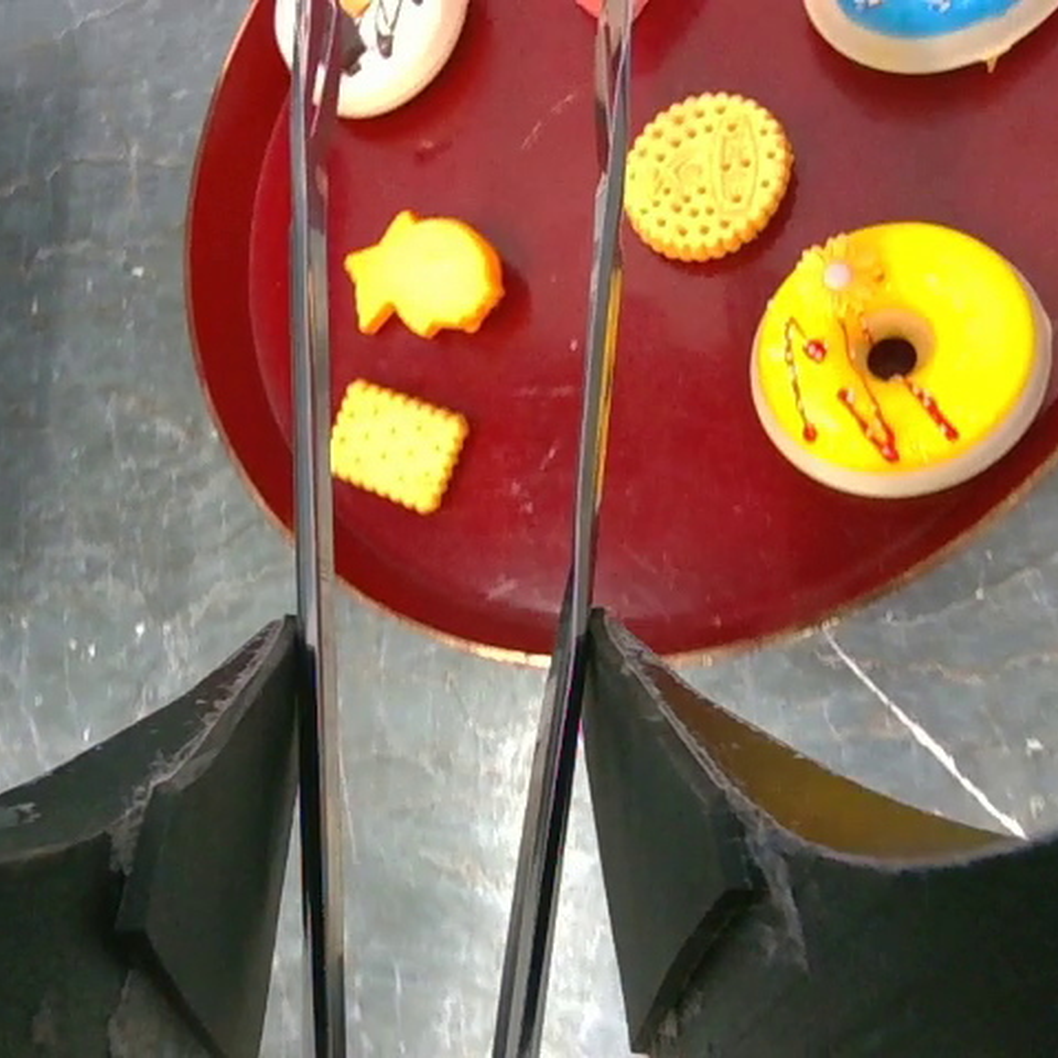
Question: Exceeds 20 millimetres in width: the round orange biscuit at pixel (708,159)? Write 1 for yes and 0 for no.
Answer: 1

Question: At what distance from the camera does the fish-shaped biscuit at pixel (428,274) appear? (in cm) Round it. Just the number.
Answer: 30

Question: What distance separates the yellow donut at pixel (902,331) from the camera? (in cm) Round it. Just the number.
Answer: 23

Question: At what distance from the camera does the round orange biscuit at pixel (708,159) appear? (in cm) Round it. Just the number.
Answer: 27

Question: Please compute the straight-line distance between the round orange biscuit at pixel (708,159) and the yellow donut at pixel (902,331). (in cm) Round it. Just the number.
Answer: 8

